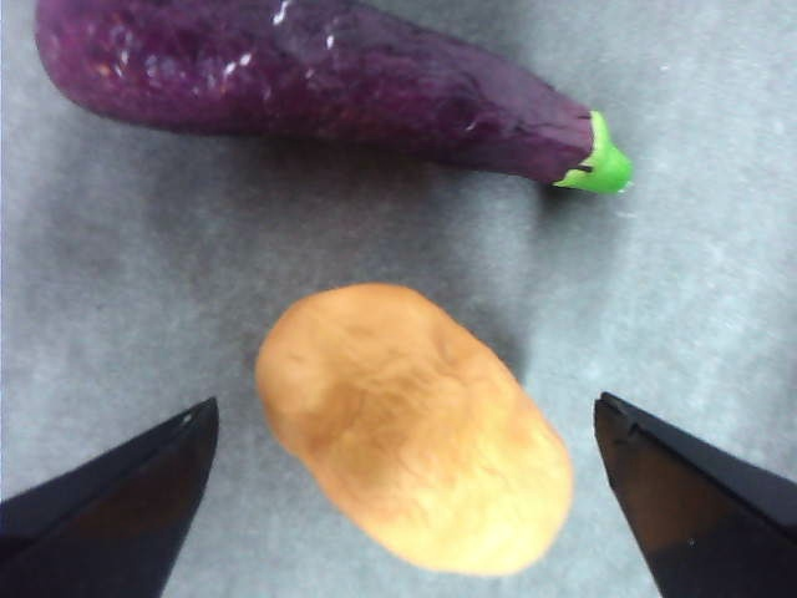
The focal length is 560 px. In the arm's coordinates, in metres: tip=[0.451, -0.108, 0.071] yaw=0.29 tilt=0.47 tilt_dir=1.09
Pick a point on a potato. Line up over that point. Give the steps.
Potato: at (417, 431)
Where the gripper would land: (407, 414)
Gap right in the picture ≈ 0.001 m
Gap up in the picture ≈ -0.003 m
Picture right, in the arm's axes = (cos(yaw), sin(yaw)) = (cos(0.29), sin(0.29)) = (0.958, 0.286)
Picture up, in the arm's axes = (-sin(yaw), cos(yaw)) = (-0.286, 0.958)
Move = gap right × picture right + gap up × picture up = 0.001 × (0.958, 0.286) + (-0.003) × (-0.286, 0.958) = (0.002, -0.003) m
Goal = tip + move = (0.451, -0.108) + (0.002, -0.003) = (0.453, -0.111) m
Length of the move = √(0.002² + (-0.003)²) = 0.004 m
Lined up before moving (within 0.02 m)? 0.004 < 0.02, so yes
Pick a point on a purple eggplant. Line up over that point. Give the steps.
Purple eggplant: at (310, 82)
Where the gripper would land: (407, 414)
Gap right in the picture ≈ -0.020 m
Gap up in the picture ≈ 0.079 m
Picture right, in the arm's axes = (cos(yaw), sin(yaw)) = (cos(0.29), sin(0.29)) = (0.958, 0.286)
Picture up, in the arm's axes = (-sin(yaw), cos(yaw)) = (-0.286, 0.958)
Move = gap right × picture right + gap up × picture up = -0.020 × (0.958, 0.286) + 0.079 × (-0.286, 0.958) = (-0.042, 0.070) m
Goal = tip + move = (0.451, -0.108) + (-0.042, 0.070) = (0.409, -0.038) m
Length of the move = √((-0.042)² + 0.070²) = 0.082 m
Lined up before moving (within 0.02 m)? 0.082 ≥ 0.02, so no
